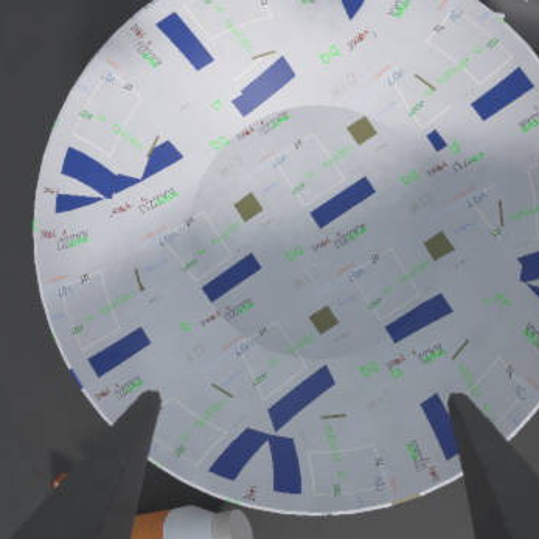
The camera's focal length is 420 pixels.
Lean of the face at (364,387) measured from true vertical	45°
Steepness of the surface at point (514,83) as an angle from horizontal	77°
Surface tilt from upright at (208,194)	90°
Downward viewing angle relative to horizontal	78°
